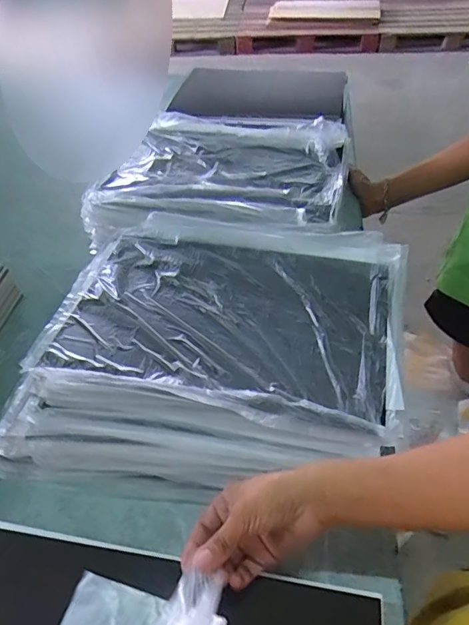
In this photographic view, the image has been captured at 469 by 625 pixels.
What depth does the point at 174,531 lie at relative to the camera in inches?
17.37

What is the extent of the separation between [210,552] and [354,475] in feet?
0.416

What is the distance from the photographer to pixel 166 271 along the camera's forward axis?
0.609 meters

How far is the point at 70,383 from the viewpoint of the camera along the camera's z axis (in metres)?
0.480

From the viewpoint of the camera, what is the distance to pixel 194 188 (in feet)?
2.333

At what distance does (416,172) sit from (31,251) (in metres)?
0.654

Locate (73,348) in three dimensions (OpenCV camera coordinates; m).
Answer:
(-0.185, 0.041, 0.528)

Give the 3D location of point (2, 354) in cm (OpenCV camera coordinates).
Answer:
(-31.3, 5.7, 62.0)

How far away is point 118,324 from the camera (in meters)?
0.546

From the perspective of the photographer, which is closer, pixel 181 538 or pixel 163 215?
pixel 181 538

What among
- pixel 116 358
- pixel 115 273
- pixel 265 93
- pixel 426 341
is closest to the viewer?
pixel 116 358

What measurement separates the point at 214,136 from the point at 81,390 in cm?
55.5

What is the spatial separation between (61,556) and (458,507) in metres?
0.342

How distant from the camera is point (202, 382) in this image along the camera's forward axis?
479mm

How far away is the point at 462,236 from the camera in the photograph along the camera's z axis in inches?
29.14

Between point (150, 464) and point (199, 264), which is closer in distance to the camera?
point (150, 464)

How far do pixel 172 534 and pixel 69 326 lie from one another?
10.47 inches

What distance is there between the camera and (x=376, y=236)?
628 mm

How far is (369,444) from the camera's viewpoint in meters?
0.423

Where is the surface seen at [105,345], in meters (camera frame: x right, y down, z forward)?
(-0.148, 0.038, 0.526)

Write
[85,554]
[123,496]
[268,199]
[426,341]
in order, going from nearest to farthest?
[85,554] < [123,496] < [268,199] < [426,341]

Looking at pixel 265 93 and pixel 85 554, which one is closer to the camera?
pixel 85 554

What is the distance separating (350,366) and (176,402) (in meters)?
0.187
